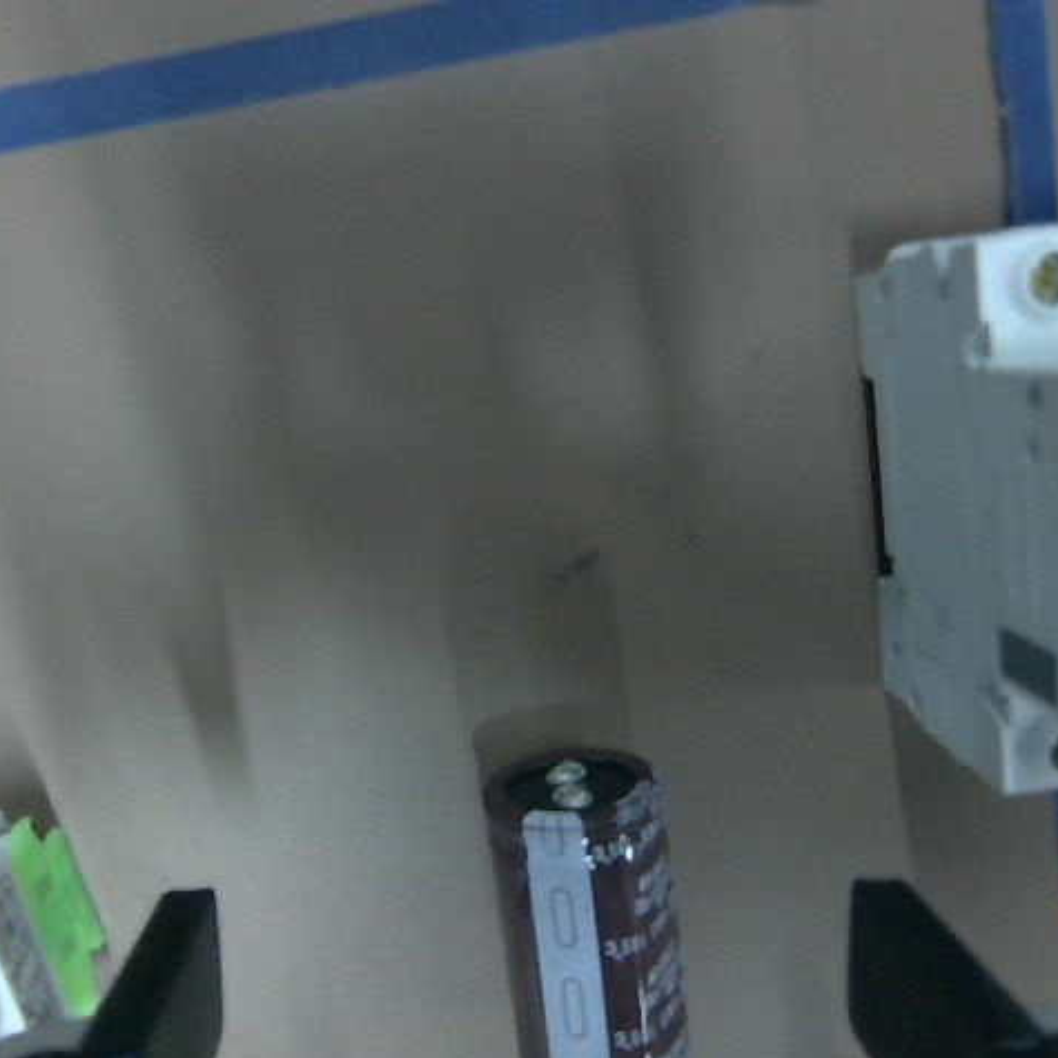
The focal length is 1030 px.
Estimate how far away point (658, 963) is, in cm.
16.4
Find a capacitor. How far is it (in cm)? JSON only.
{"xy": [575, 818], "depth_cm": 15.9}
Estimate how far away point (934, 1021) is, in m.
0.120
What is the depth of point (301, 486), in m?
0.177
